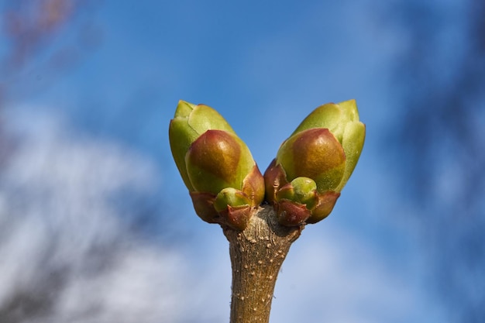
### Not the length, the width: how wide is the pair of buds at <283, 177>? I need it in mm.
about 16 mm

